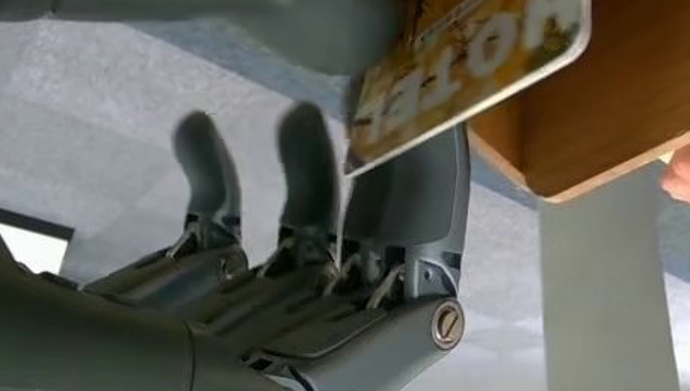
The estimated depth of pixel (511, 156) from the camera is 11 centimetres.
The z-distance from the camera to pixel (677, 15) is 9 centimetres.
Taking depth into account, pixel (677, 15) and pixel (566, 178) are 3 centimetres apart.
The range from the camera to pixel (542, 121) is 11 centimetres.
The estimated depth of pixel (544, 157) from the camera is 11 centimetres.
